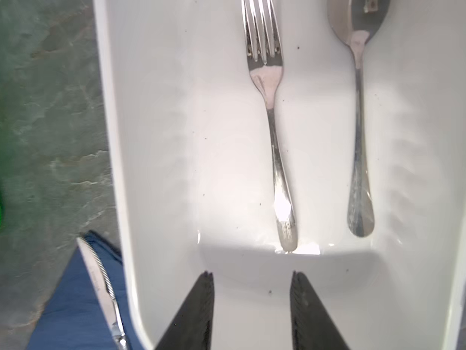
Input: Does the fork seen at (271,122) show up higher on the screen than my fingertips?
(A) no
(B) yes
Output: (B)
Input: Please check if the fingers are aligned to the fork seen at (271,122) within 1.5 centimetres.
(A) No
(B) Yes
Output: (A)
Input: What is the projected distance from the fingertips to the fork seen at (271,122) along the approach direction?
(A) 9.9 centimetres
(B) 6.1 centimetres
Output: (A)
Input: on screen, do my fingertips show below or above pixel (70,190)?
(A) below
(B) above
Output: (A)
